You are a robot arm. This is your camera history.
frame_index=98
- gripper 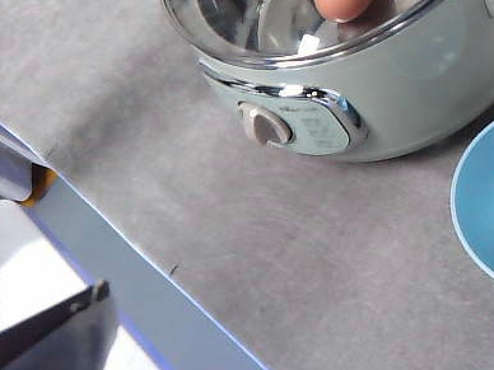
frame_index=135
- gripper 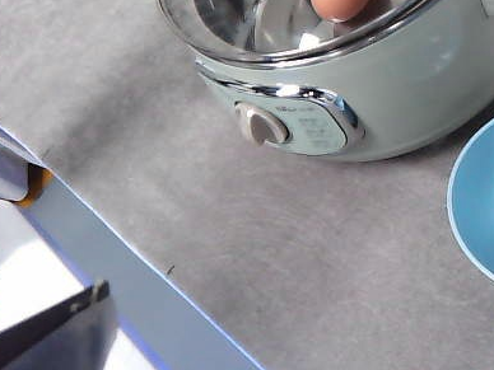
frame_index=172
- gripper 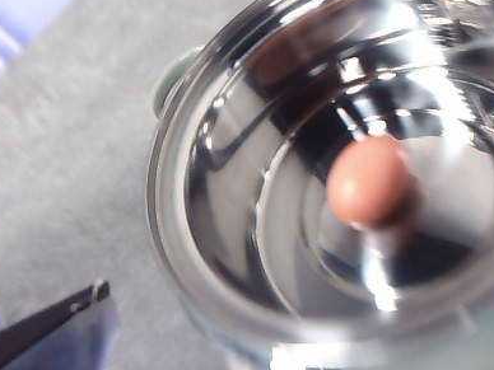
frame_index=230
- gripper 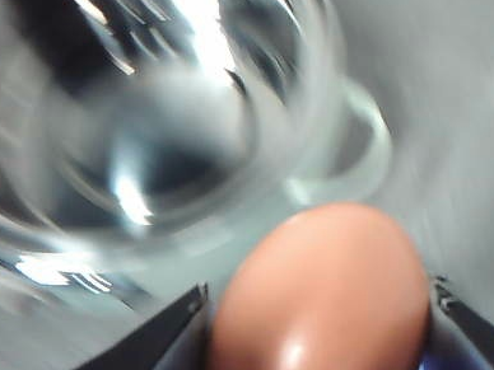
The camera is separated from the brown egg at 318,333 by 4 inches.
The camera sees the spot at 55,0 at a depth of 15 inches.
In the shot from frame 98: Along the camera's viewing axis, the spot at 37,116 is 25 inches out.
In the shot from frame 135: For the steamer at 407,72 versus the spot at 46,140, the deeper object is the spot at 46,140.
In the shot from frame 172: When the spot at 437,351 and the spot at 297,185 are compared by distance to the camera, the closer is the spot at 437,351.
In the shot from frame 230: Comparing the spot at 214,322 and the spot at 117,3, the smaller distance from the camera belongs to the spot at 214,322.
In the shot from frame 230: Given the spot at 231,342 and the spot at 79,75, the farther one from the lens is the spot at 79,75.
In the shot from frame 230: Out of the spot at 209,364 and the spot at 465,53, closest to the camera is the spot at 209,364.
